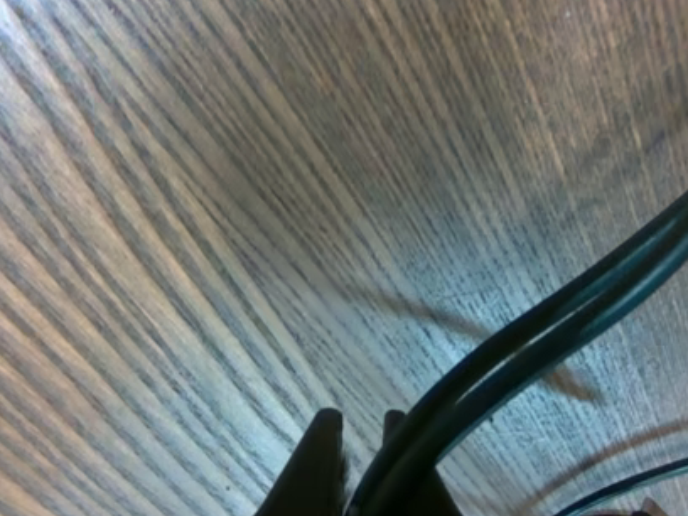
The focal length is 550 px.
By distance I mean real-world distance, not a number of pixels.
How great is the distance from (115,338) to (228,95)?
0.06 metres

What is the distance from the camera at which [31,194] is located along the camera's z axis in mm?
96

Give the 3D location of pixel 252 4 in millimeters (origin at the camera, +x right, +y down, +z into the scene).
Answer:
(-14, -38, 82)

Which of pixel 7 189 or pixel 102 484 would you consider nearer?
pixel 7 189

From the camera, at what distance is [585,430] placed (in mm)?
144

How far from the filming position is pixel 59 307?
0.11 meters

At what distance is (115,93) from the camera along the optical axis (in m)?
0.09

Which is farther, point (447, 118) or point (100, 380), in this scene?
point (100, 380)

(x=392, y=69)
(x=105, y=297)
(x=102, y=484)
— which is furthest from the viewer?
(x=102, y=484)

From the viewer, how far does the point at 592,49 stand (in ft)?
0.29

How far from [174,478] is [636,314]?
11.9 cm

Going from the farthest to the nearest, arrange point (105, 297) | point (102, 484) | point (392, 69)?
point (102, 484) > point (105, 297) > point (392, 69)

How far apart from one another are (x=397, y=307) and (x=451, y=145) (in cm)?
3.7

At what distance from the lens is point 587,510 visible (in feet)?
0.54

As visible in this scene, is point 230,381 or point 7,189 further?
point 230,381

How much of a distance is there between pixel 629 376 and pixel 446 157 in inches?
3.15

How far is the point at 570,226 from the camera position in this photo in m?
0.11

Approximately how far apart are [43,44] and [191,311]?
5.4 cm

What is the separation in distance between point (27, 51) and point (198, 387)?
0.07 metres

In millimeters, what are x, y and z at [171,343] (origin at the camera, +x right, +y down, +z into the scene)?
(-36, 18, 116)

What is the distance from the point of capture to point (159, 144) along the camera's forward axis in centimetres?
9.3

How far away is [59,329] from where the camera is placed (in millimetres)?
112

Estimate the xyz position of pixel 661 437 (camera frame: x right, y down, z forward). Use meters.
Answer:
(0.088, 0.050, 0.149)
